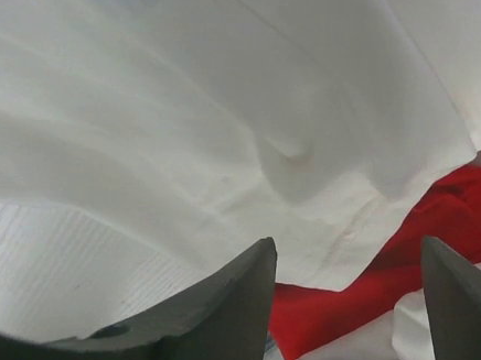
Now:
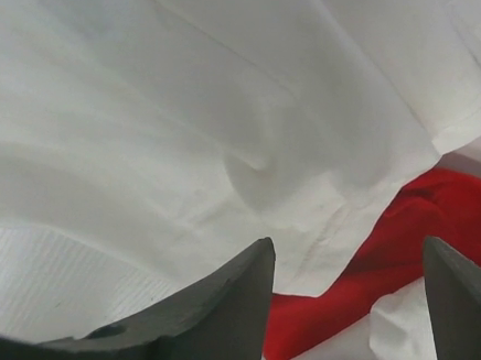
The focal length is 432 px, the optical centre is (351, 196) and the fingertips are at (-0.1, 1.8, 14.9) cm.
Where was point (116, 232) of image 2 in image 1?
[141, 216]
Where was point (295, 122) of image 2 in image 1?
[331, 111]
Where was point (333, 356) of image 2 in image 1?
[352, 351]
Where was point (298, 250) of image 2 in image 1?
[323, 243]
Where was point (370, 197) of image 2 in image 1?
[401, 191]
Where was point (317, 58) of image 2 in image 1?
[361, 44]
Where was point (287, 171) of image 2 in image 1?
[320, 160]
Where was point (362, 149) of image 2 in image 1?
[398, 142]
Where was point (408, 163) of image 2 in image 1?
[443, 158]
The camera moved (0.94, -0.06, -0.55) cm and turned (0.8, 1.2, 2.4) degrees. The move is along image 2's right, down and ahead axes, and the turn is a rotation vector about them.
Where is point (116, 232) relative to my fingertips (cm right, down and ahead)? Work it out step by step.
Match in image 1: (141, 216)
Lens distortion: small
Without the rotation = (141, 216) rotated by (-0.8, -1.2, -2.4) degrees = (131, 231)
Shift in x = 131 − 116 = 15 px
Pixels from centre = 131 − 351 = -220 px
Depth = (focal length × move right − pixels from centre × move ahead) / shift = (432 × 0.94 − (-220) × (-0.55)) / 15 = (406.08 − 121) / 15 = 285.08 / 15 = 19.0 cm
Right of the camera = (x − centre x) × depth / focal length = (116 − 351) × 19.0 / 432 = -10.3 cm
Down from the camera = (y − centre y) × depth / focal length = (232 − 196) × 19.0 / 432 = 1.6 cm
From the fingertips = (right, down, depth) − fingertips = (-10.3, 1.6, 19.0) − (-0.1, 1.8, 14.9) = (-10.2, -0.2, 4.1) cm
Between the fingers? no
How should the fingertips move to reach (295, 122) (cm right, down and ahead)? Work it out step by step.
Match in image 1: (331, 111)
Lens distortion: small
Without the rotation = (331, 111) rotated by (-0.8, -1.2, -2.4) degrees = (319, 118)
Shift in x = 319 − 295 = 24 px
Pixels from centre = 319 − 351 = -32 px
Depth = (focal length × move right − pixels from centre × move ahead) / shift = (432 × 0.94 − (-32) × (-0.55)) / 24 = (406.08 − 17.6) / 24 = 388.48 / 24 = 16.2 cm
Right of the camera = (x − centre x) × depth / focal length = (295 − 351) × 16.2 / 432 = -2.1 cm
Down from the camera = (y − centre y) × depth / focal length = (122 − 196) × 16.2 / 432 = -2.8 cm
From the fingertips = (right, down, depth) − fingertips = (-2.1, -2.8, 16.2) − (-0.1, 1.8, 14.9) = (-2.0, -4.6, 1.3) cm
Between the fingers? no
